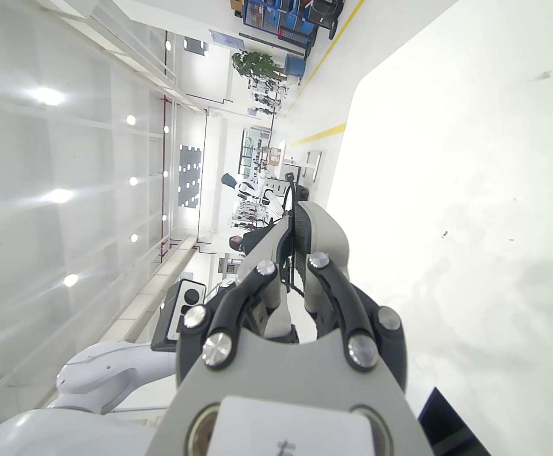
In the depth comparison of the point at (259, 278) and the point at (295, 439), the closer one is the point at (295, 439).
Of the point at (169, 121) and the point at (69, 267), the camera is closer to the point at (69, 267).
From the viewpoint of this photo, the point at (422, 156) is 351 millimeters away.
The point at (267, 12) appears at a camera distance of 4050 millimeters.
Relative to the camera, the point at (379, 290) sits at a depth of 410 millimeters.
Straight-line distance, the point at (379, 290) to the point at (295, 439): 425 millimeters.
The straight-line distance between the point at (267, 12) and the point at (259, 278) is 5839 millimeters.
